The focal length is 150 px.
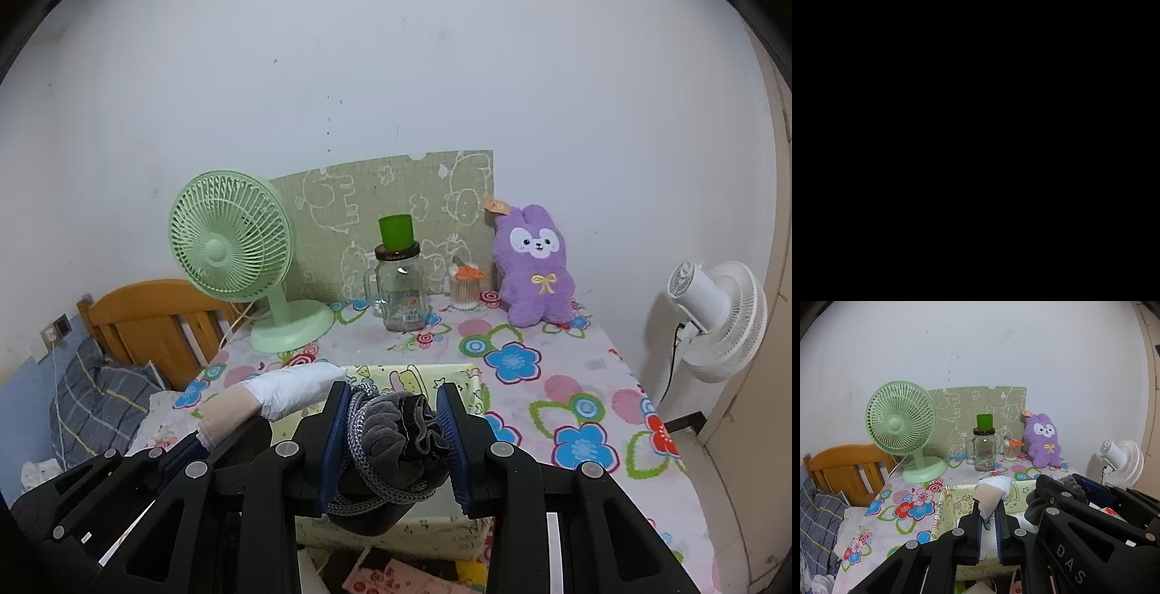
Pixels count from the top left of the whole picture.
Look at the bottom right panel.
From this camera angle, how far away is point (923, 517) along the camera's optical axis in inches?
12.48

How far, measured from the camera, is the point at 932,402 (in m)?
0.365

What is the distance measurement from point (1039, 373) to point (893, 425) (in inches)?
21.90

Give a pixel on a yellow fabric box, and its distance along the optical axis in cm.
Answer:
(946, 508), 24.6 cm

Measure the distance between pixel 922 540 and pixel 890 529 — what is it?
0.096 m

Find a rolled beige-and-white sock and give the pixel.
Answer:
[992,493]

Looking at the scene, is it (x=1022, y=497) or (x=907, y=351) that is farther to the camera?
(x=907, y=351)

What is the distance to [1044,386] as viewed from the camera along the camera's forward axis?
1.809ft

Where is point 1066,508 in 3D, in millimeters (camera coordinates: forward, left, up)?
(70, -49, -34)

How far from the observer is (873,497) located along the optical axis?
0.643 metres

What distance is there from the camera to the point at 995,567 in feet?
0.474

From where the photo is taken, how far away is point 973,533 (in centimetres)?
7.2

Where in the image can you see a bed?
(815, 513)

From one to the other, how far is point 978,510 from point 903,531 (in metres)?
0.288

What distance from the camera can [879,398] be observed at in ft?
1.032

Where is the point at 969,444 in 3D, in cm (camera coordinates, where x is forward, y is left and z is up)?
(61.2, 4.2, 1.2)

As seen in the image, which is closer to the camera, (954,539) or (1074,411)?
(954,539)

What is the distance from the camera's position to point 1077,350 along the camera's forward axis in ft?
1.580

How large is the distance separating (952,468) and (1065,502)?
500 mm

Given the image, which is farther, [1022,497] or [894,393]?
[894,393]
